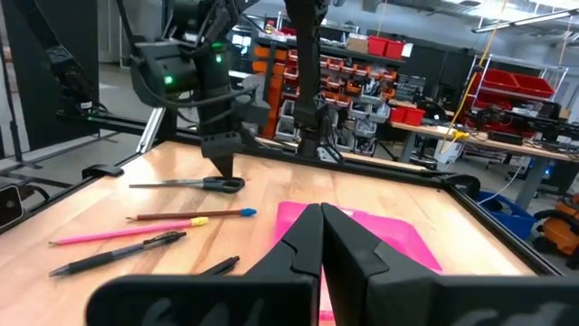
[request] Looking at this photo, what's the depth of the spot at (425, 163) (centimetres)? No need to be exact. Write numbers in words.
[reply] Three hundred sixteen centimetres
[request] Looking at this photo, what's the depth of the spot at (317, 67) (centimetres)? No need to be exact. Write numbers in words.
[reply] Sixty-four centimetres
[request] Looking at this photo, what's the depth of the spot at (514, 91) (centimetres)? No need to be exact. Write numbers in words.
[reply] Three hundred twenty-three centimetres
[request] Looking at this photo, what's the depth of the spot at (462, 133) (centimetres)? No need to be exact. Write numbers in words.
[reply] Two hundred eight centimetres
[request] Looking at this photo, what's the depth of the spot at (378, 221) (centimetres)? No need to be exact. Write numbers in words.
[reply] Forty-seven centimetres
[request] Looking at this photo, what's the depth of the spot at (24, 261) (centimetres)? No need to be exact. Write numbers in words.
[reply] Thirty centimetres
